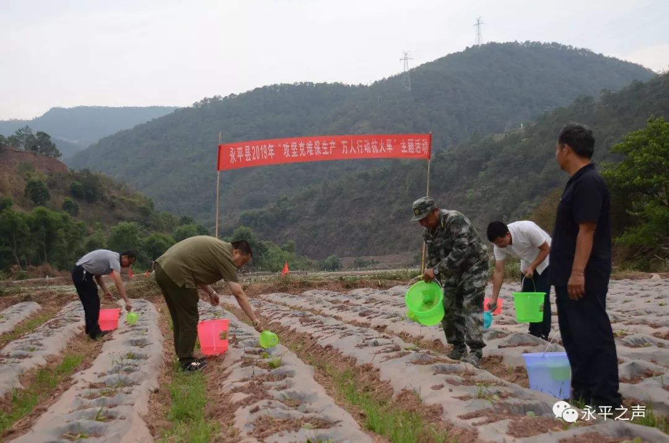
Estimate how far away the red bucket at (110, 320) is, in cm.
794.9
